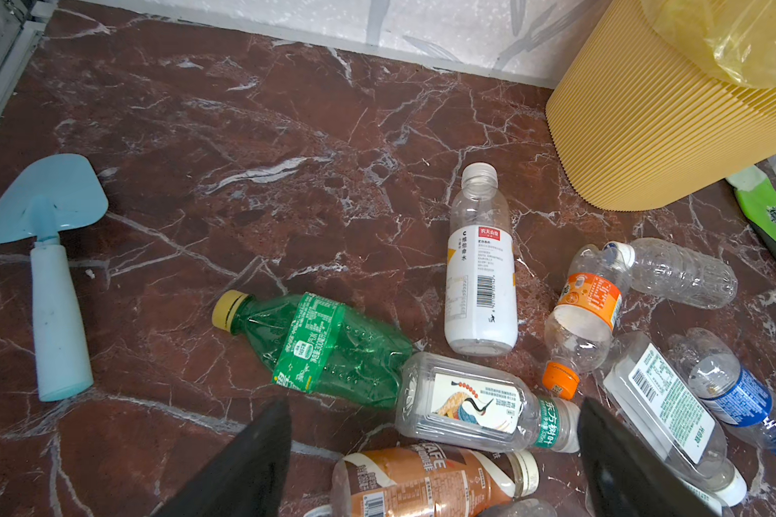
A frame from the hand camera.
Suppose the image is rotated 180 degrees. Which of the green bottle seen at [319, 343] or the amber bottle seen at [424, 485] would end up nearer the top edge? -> the amber bottle
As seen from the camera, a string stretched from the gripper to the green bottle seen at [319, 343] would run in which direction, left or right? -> left
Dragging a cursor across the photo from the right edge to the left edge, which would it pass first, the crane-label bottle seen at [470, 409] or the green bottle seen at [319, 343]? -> the crane-label bottle
